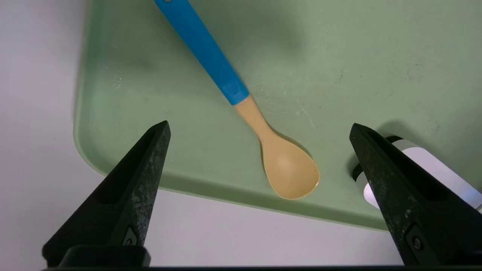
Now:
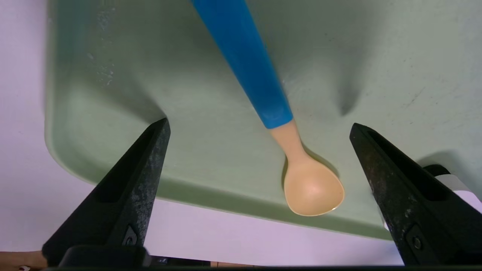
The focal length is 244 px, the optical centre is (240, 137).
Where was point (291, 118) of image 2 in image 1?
[248, 93]
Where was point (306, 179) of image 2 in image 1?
[281, 159]
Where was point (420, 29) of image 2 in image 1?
[320, 21]
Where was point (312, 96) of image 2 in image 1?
[263, 81]
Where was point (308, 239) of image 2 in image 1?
[311, 242]
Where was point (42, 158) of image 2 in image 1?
[69, 160]
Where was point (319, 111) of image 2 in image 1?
[272, 93]
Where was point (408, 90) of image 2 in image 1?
[333, 67]
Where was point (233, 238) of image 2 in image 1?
[236, 244]
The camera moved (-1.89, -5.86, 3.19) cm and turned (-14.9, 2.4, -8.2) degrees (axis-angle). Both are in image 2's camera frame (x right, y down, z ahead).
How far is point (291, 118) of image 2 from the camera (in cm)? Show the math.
Same point in image 1: (248, 93)
Lens distortion: small
With the camera's turn undone = (248, 93) rotated by (14.9, -2.4, 8.2) degrees = (250, 24)
Shift in y = 24 - 118 = -94 px
Pixels from centre = 24 - 137 = -113 px
Depth = (focal length · move down - pixels from centre · move ahead) / shift = (244 · (-5.86) - (-113) · 3.19) / (-94) = (-1429.84 - (-360.47)) / (-94) = -1069.37 / (-94) = 11.4 cm
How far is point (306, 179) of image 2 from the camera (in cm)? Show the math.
Same point in image 1: (281, 159)
Lens distortion: small
With the camera's turn undone = (281, 159) rotated by (14.9, -2.4, 8.2) degrees = (272, 100)
Shift in y = 100 - 179 = -79 px
Pixels from centre = 100 - 137 = -37 px
Depth = (focal length · move down - pixels from centre · move ahead) / shift = (244 · (-5.86) - (-37) · 3.19) / (-79) = (-1429.84 - (-118.03)) / (-79) = -1311.81 / (-79) = 16.6 cm
